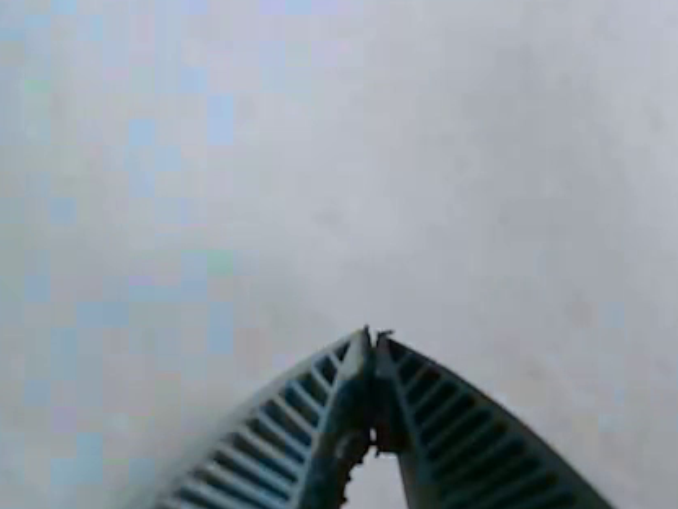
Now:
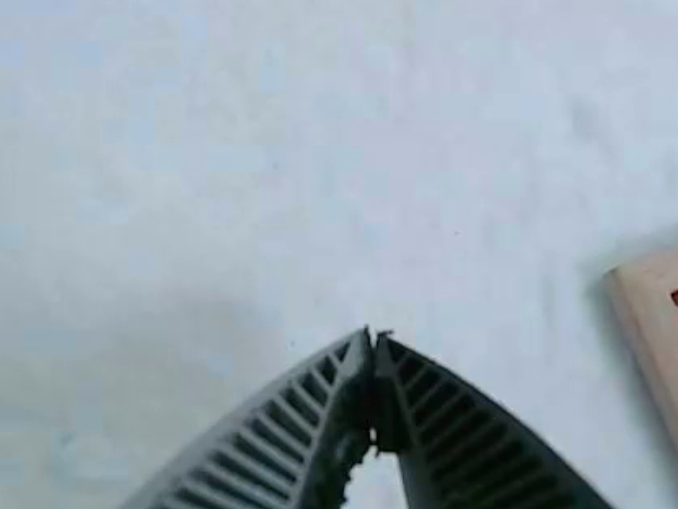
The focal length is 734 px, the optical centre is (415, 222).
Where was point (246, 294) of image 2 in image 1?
[450, 353]
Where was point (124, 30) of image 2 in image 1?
[358, 46]
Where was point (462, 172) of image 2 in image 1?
out of view
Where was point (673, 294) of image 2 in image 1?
out of view
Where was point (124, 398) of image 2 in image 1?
hidden
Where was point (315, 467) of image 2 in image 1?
on the gripper
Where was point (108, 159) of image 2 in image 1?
[326, 183]
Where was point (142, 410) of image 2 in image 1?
hidden
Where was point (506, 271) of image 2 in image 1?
out of view
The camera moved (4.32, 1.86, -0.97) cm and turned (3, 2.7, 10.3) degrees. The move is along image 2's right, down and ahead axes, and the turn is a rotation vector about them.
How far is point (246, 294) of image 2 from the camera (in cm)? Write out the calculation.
Same point in image 1: (450, 353)
Lens distortion: small
Without the rotation = (450, 353) rotated by (-3, -2.7, -10.3) degrees = (442, 387)
Parallax in x = 442 - 246 = 196 px
Pixels from centre = 442 - 415 = 27 px
Depth = (focal length * move right - pixels from centre * move ahead) / parallax = (734 * 4.32 - 27 * (-0.97)) / 196 = (3170.88 - (-26.19)) / 196 = 3197.07 / 196 = 16.3 cm
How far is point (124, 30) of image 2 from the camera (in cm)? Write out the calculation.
Same point in image 1: (358, 46)
Lens distortion: small
Without the rotation = (358, 46) rotated by (-3, -2.7, -10.3) degrees = (297, 101)
Parallax in x = 297 - 124 = 173 px
Pixels from centre = 297 - 415 = -118 px
Depth = (focal length * move right - pixels from centre * move ahead) / parallax = (734 * 4.32 - (-118) * (-0.97)) / 173 = (3170.88 - 114.46) / 173 = 3056.42 / 173 = 17.7 cm
